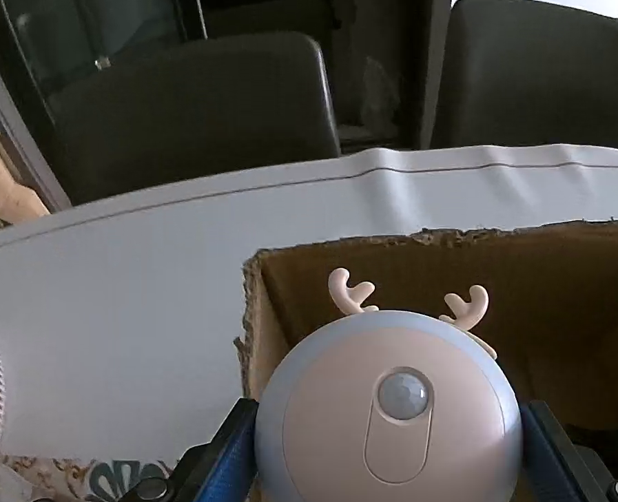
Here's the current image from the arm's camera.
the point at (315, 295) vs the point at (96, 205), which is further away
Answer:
The point at (96, 205)
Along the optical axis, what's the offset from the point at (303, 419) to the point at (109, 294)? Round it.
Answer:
~29 centimetres
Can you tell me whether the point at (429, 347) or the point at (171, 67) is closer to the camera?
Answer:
The point at (429, 347)
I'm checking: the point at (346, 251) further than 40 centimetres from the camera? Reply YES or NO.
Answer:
NO
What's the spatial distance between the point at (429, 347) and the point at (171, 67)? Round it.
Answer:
~47 centimetres
